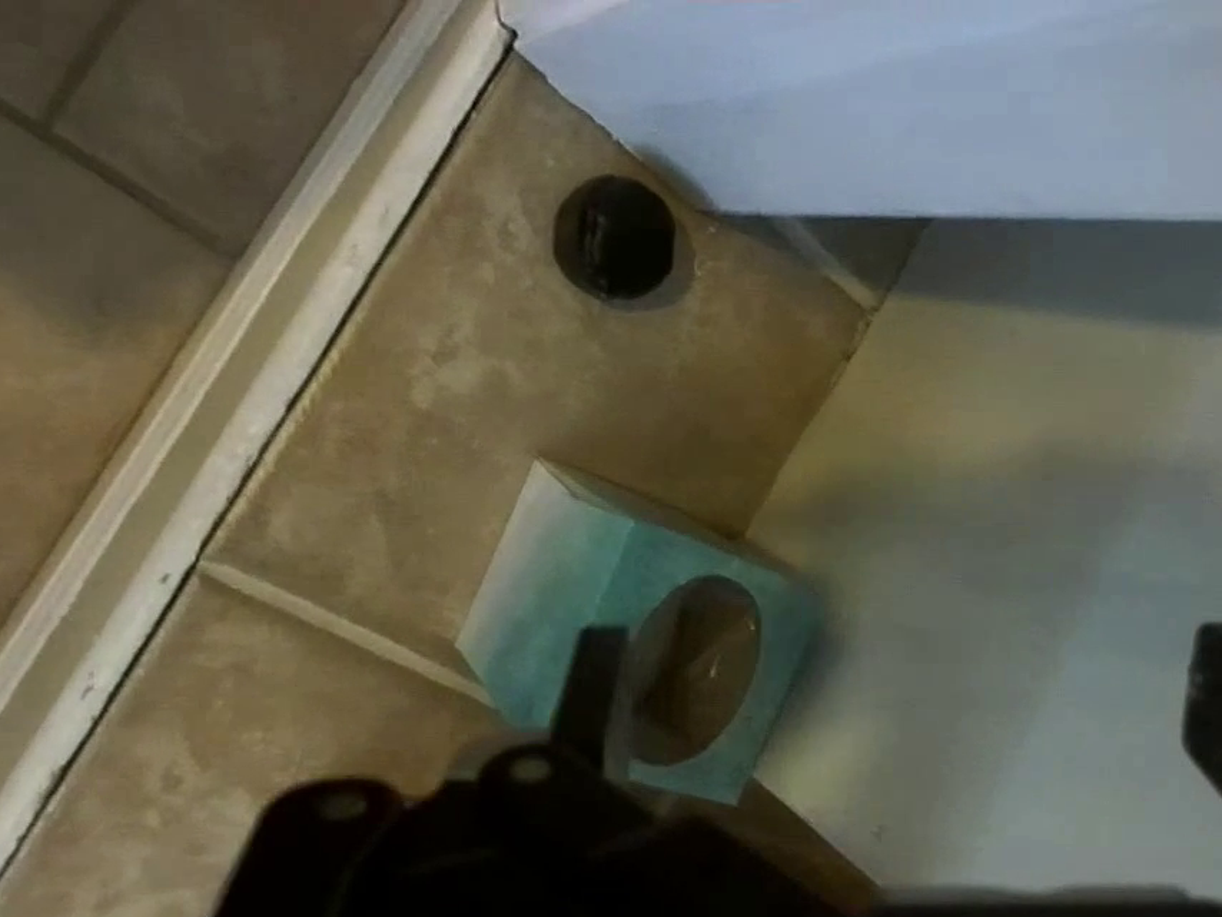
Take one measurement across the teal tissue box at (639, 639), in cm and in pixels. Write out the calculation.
Actual size ≈ 16.4 cm
Opposite edges: (489, 570), (783, 705)
Size in pixels = √((783 - 489)² + (705 - 570)²) = 324 px
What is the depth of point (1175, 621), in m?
0.40
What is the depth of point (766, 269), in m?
0.58
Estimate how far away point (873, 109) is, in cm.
33.8
